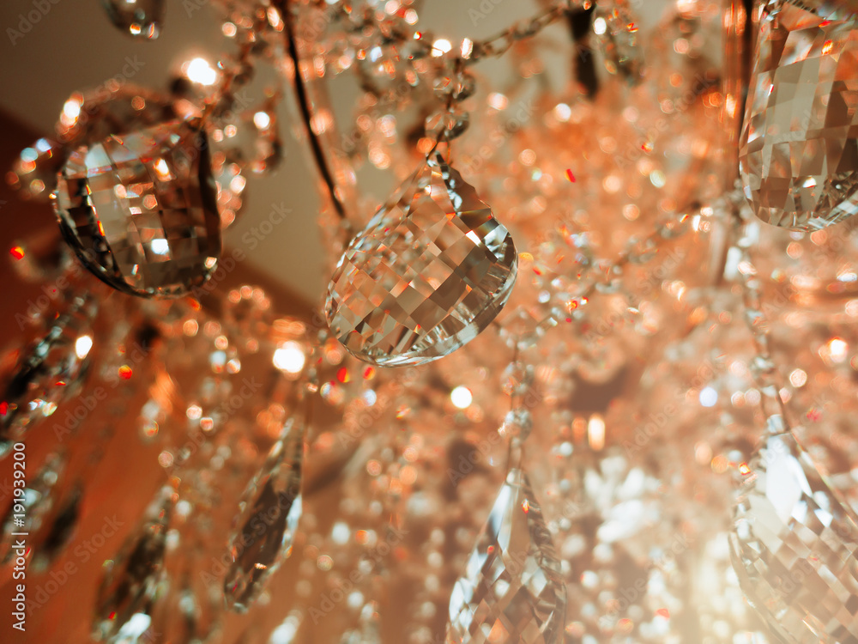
Range to the faceted crystal pendant near column 421, row 273 in cm?
14 centimetres

Range to the point at column 748, row 3 in cm?
17 centimetres

Range to the point at column 535, row 540 in cm?
17 centimetres

Range to the point at column 754, row 142 in cm?
13 centimetres

